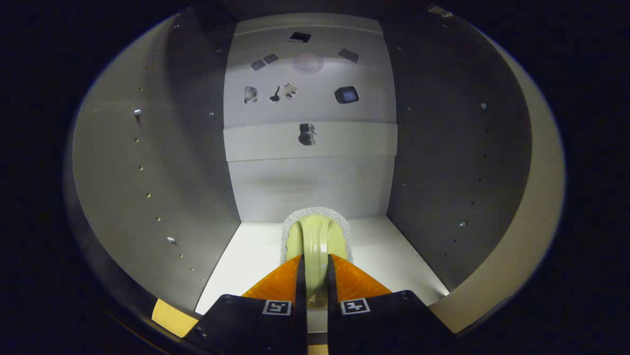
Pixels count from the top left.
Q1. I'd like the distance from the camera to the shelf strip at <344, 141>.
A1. 32.4cm

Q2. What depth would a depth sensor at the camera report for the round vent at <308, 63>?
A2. 27.3cm

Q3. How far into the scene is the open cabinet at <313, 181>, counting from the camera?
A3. 34.7cm

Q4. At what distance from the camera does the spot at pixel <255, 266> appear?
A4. 23.3cm

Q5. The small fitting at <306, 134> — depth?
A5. 31.6cm

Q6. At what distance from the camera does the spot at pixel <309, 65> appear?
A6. 27.5cm

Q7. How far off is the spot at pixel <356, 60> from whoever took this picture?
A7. 27.4cm

